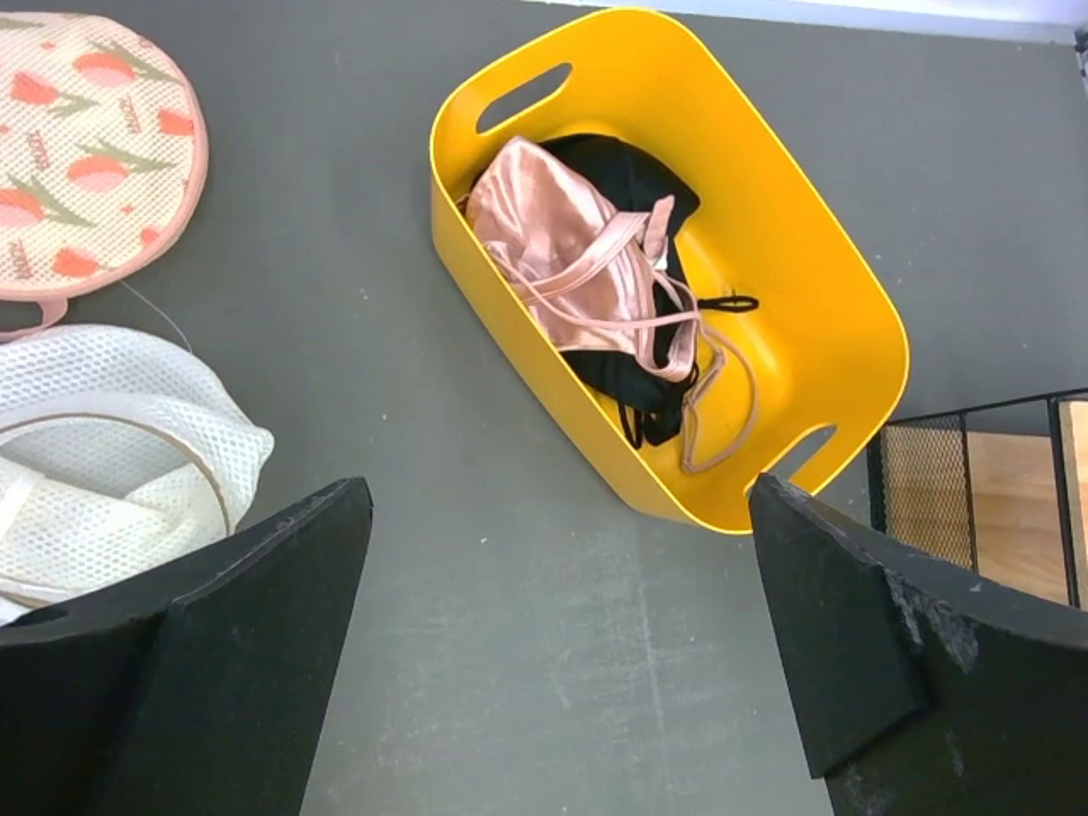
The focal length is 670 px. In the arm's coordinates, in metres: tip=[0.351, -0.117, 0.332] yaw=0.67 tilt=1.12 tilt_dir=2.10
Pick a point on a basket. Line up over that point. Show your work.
Basket: at (798, 325)
Spot straight below the gripper: (430, 541)
Offset right in the picture: about 0.261 m
Offset up in the picture: about 0.159 m
Picture right, in the arm's axes = (cos(yaw), sin(yaw)) = (cos(0.67), sin(0.67)) = (0.784, 0.621)
Picture up, in the arm's axes = (-sin(yaw), cos(yaw)) = (-0.621, 0.784)
Move = offset right * picture right + offset up * picture up = 0.261 * (0.784, 0.621) + 0.159 * (-0.621, 0.784) = (0.106, 0.287) m
Target = tip + move = (0.351, -0.117) + (0.106, 0.287) = (0.457, 0.170) m
Length of the move = sqrt(0.106^2 + 0.287^2) = 0.306 m
Already lined up (within 0.02 m)? 0.306 >= 0.02, so no
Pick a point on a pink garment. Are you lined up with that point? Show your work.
Pink garment: at (570, 255)
Spot straight below the gripper: (430, 541)
Offset right in the picture: about 0.074 m
Offset up in the picture: about 0.177 m
Picture right, in the arm's axes = (cos(yaw), sin(yaw)) = (cos(0.67), sin(0.67)) = (0.784, 0.621)
Picture up, in the arm's axes = (-sin(yaw), cos(yaw)) = (-0.621, 0.784)
Move = offset right * picture right + offset up * picture up = 0.074 * (0.784, 0.621) + 0.177 * (-0.621, 0.784) = (-0.052, 0.185) m
Target = tip + move = (0.351, -0.117) + (-0.052, 0.185) = (0.299, 0.068) m
Length of the move = sqrt((-0.052)^2 + 0.185^2) = 0.192 m
Lined up (within 0.02 m)? 0.192 >= 0.02, so no
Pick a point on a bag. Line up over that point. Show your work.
Bag: at (85, 145)
Spot straight below the gripper: (430, 541)
Offset right in the picture: about -0.213 m
Offset up in the picture: about 0.222 m
Picture right, in the arm's axes = (cos(yaw), sin(yaw)) = (cos(0.67), sin(0.67)) = (0.784, 0.621)
Picture up, in the arm's axes = (-sin(yaw), cos(yaw)) = (-0.621, 0.784)
Move = offset right * picture right + offset up * picture up = -0.213 * (0.784, 0.621) + 0.222 * (-0.621, 0.784) = (-0.305, 0.042) m
Target = tip + move = (0.351, -0.117) + (-0.305, 0.042) = (0.046, -0.075) m
Length of the move = sqrt((-0.305)^2 + 0.042^2) = 0.308 m
Already lined up (within 0.02 m)? 0.308 >= 0.02, so no
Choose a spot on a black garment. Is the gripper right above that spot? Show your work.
Black garment: at (623, 170)
Spot straight below the gripper: (430, 541)
Offset right in the picture: about 0.114 m
Offset up in the picture: about 0.249 m
Picture right, in the arm's axes = (cos(yaw), sin(yaw)) = (cos(0.67), sin(0.67)) = (0.784, 0.621)
Picture up, in the arm's axes = (-sin(yaw), cos(yaw)) = (-0.621, 0.784)
Move = offset right * picture right + offset up * picture up = 0.114 * (0.784, 0.621) + 0.249 * (-0.621, 0.784) = (-0.065, 0.266) m
Target = tip + move = (0.351, -0.117) + (-0.065, 0.266) = (0.286, 0.149) m
Length of the move = sqrt((-0.065)^2 + 0.266^2) = 0.274 m
Lined up (within 0.02 m)? 0.274 >= 0.02, so no
